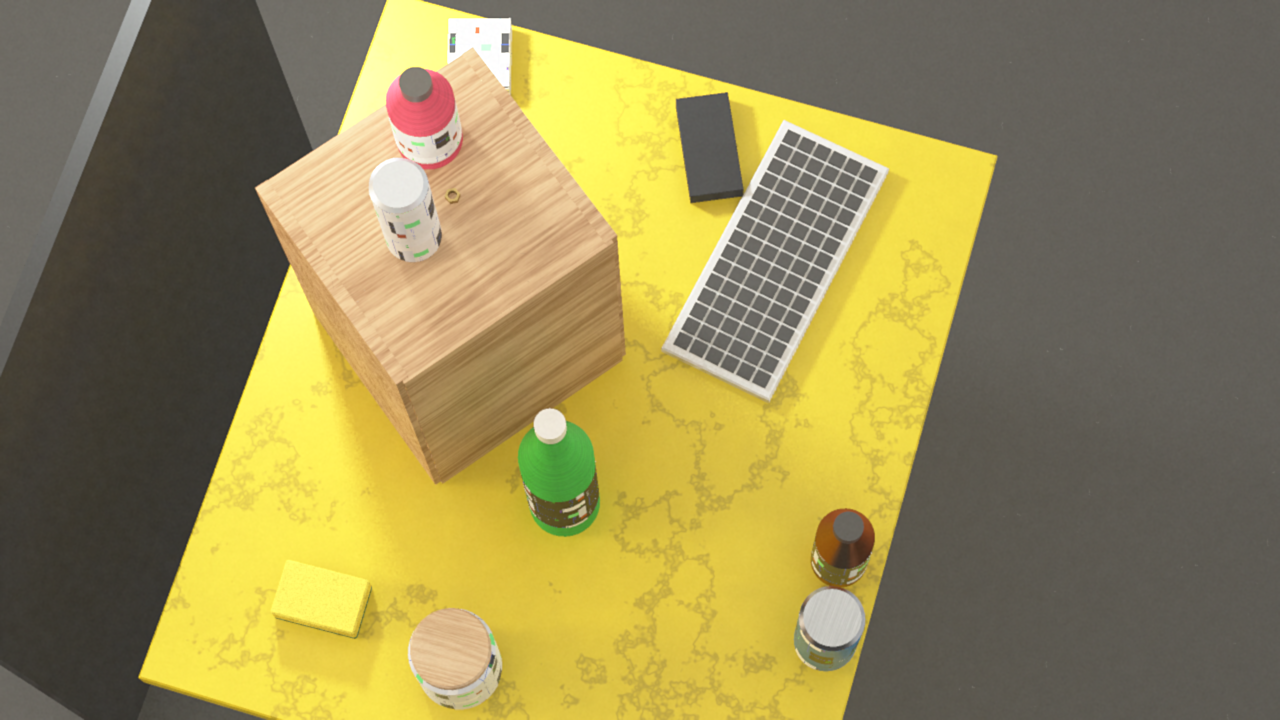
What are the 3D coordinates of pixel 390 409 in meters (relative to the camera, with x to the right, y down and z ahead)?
(-0.258, 0.051, 2.423)

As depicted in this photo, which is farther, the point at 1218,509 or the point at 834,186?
the point at 1218,509

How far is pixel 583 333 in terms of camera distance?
7.813ft

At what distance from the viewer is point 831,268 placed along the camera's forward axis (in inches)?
101.00

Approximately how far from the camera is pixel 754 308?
255.1 centimetres

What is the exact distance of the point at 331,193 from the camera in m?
2.223

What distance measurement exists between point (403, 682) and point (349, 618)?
0.088m

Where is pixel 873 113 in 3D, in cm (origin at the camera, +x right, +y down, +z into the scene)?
(34.7, -36.6, 348.8)

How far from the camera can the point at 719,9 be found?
354.4cm

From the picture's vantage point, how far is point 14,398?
7.985 feet

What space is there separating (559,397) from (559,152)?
294mm

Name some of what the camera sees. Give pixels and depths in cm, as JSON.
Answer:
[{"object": "bottle", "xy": [559, 475], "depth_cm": 229.6}, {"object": "keyboard", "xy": [775, 261], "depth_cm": 256.9}]

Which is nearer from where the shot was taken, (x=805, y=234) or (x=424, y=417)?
(x=424, y=417)

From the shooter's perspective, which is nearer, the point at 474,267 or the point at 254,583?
the point at 474,267

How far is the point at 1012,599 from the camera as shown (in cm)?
326.3

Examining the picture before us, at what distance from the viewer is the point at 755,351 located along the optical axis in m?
2.535

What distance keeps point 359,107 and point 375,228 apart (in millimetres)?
470

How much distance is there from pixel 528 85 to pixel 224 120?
0.440m
